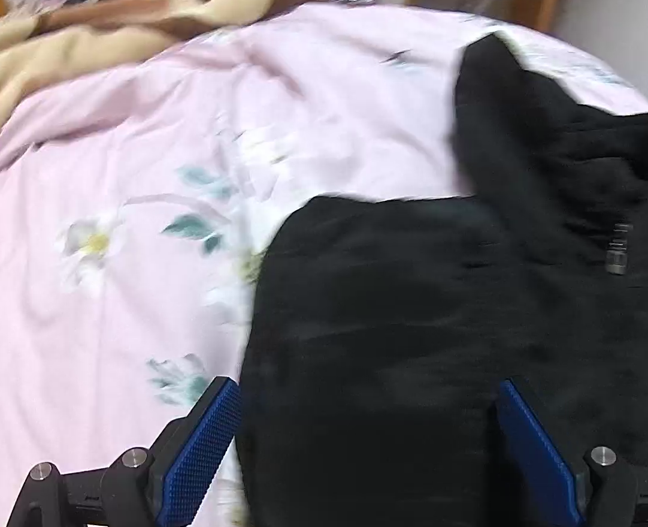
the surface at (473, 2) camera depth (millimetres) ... 2111
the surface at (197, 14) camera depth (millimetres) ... 590
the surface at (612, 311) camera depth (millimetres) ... 193
